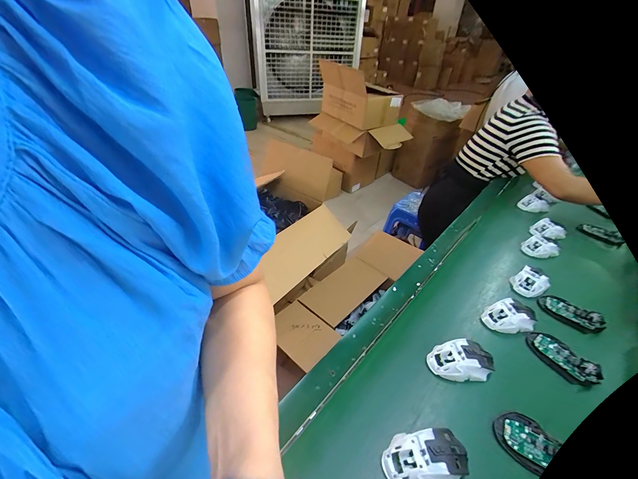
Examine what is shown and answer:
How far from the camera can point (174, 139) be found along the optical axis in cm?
13.4

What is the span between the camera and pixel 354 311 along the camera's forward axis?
3.599 ft

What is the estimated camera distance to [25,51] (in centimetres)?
10.8

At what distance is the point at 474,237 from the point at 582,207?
13.76 inches

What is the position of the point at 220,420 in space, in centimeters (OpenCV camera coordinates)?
(-6.7, 12.2, 19.6)

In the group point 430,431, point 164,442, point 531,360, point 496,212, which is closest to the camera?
point 164,442

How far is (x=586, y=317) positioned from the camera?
0.605m

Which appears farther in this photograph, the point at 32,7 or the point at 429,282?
the point at 429,282

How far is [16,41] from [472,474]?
23.01 inches

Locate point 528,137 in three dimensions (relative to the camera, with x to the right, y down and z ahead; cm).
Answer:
(73.4, -35.7, 101.3)

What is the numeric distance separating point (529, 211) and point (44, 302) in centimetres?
116.8

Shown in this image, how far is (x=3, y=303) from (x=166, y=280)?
5.9 centimetres

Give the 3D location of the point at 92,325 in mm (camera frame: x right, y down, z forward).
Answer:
(-103, 39, 131)

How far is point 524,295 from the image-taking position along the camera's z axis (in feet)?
2.143

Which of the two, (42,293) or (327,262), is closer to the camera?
(42,293)

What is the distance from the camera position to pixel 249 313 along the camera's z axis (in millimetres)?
266

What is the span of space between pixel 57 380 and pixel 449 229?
885 mm

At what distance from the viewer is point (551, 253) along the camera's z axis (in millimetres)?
763

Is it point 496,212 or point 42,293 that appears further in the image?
point 496,212

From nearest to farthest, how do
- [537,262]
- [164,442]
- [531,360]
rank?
[164,442] < [531,360] < [537,262]

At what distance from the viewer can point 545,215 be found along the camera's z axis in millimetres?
932

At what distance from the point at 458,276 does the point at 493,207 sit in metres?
0.372

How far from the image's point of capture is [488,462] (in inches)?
15.93
